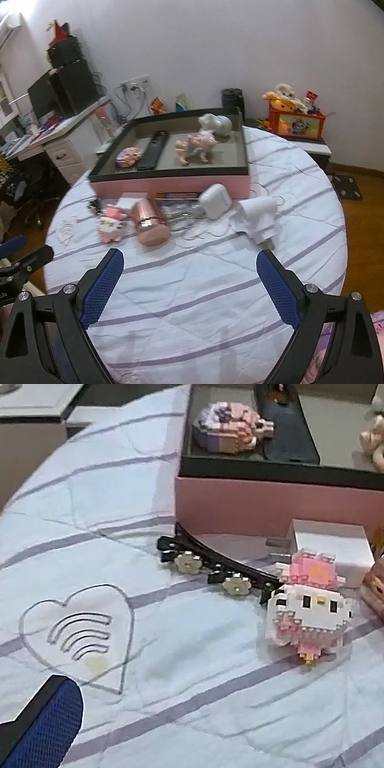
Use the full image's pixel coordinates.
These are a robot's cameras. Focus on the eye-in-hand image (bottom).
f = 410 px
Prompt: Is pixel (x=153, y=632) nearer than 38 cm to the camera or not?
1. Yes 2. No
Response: 1. Yes

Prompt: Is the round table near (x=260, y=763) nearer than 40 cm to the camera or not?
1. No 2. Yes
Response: 2. Yes

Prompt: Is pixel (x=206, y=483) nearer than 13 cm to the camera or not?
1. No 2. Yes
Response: 1. No

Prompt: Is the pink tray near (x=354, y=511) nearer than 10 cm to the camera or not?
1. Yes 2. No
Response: 2. No

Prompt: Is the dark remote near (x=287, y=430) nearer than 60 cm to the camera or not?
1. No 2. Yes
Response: 2. Yes

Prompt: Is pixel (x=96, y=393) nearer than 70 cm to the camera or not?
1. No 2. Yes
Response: 1. No

